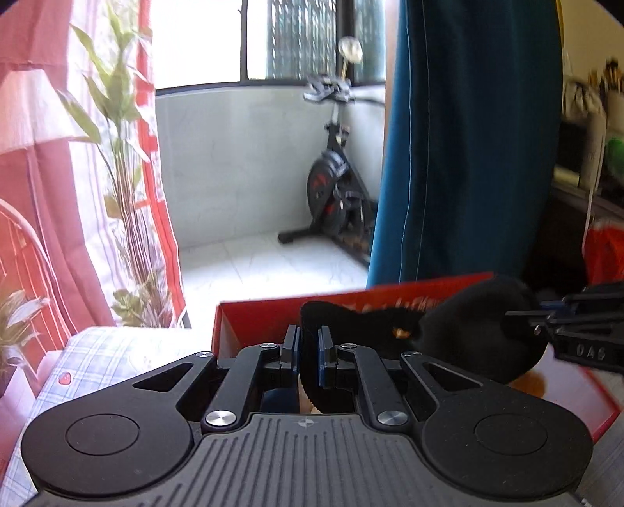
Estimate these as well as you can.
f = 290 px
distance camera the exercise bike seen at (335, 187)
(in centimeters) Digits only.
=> 145.4
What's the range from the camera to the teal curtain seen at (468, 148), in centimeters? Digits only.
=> 34.0
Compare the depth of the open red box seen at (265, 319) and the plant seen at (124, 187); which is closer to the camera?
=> open red box
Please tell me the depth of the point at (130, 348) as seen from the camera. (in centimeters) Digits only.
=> 36.6
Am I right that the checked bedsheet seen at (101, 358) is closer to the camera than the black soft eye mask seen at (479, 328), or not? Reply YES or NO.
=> NO
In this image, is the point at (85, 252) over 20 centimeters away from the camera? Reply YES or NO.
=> YES
